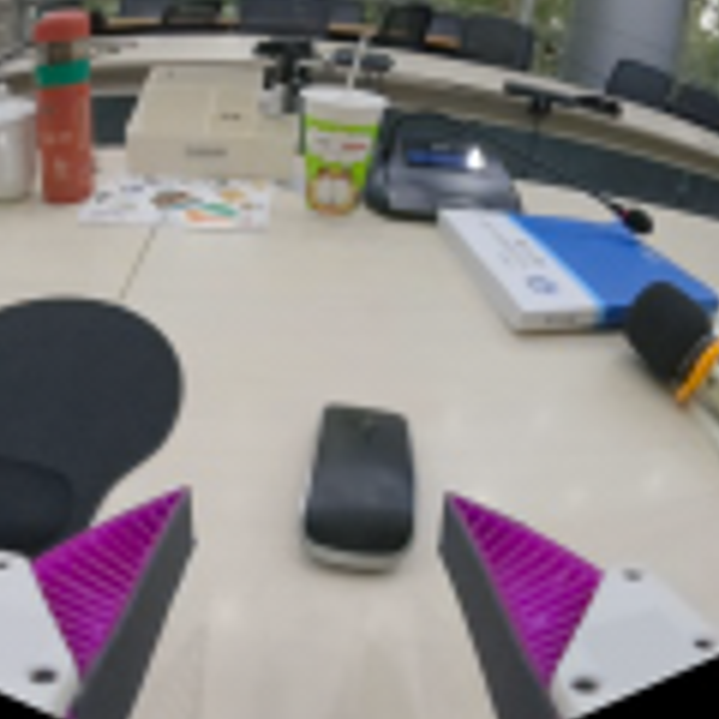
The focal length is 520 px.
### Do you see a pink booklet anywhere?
no

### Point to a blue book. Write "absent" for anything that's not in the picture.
column 560, row 266

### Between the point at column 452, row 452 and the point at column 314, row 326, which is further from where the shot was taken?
point at column 314, row 326

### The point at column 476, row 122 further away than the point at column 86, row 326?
yes

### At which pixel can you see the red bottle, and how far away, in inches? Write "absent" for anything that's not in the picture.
column 62, row 110, 17.8 inches

